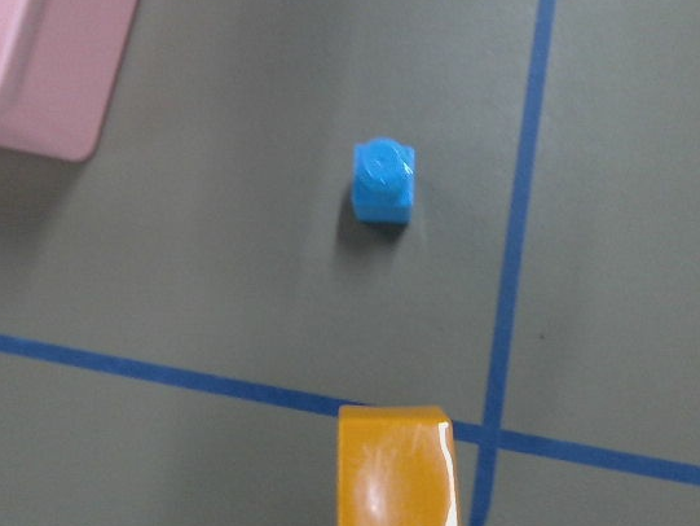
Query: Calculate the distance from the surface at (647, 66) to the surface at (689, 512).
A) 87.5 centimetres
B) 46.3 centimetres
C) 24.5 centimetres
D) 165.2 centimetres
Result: C)
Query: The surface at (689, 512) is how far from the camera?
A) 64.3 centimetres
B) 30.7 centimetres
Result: B)
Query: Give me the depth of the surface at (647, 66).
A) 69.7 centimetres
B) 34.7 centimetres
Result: B)
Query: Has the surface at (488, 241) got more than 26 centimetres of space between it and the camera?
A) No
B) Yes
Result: B)
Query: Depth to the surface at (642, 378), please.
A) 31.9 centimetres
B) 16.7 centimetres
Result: A)
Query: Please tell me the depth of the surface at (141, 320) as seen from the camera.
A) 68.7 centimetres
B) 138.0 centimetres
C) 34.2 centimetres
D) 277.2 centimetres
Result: C)
